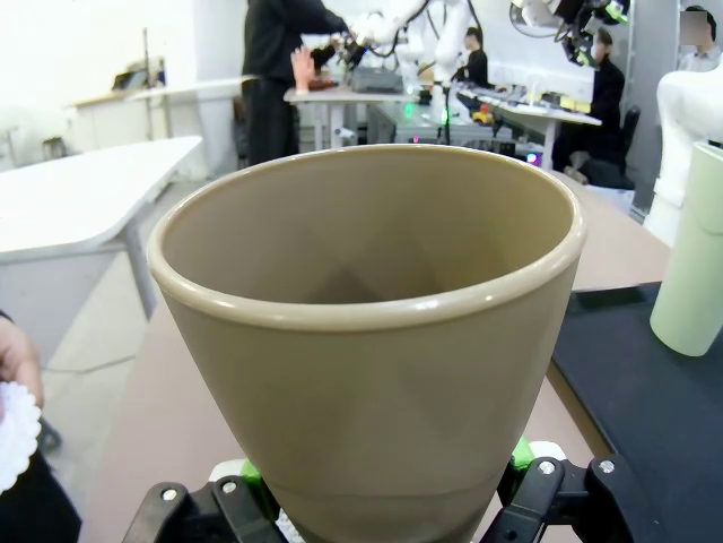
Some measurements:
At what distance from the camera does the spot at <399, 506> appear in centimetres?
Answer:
About 7.5 centimeters
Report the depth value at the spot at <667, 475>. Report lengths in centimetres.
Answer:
About 17.2 centimeters
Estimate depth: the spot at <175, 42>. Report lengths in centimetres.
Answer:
About 278.3 centimeters
